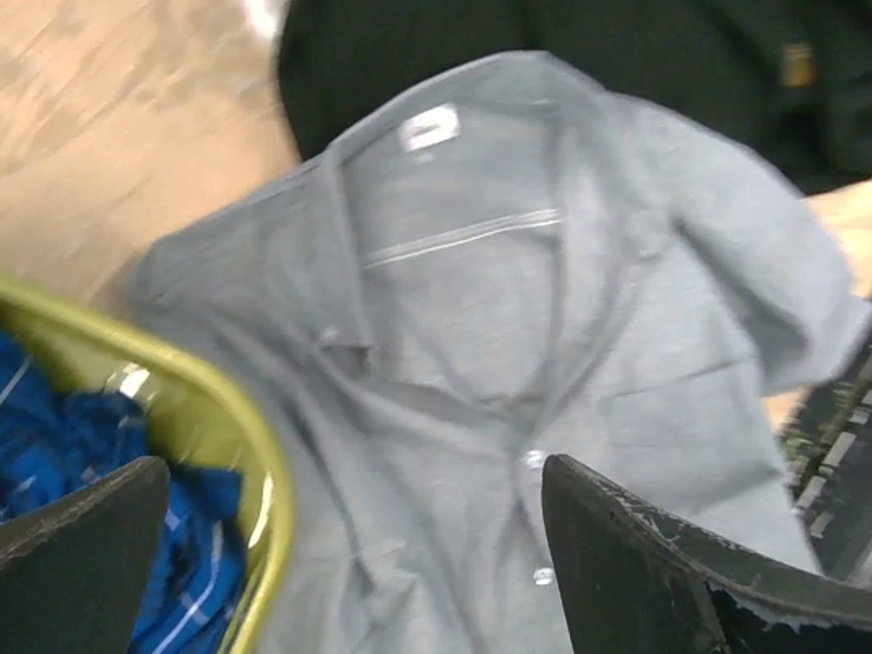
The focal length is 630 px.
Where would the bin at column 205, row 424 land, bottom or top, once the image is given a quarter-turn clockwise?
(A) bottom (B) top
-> B
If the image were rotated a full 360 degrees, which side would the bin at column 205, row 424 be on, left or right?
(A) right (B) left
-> B
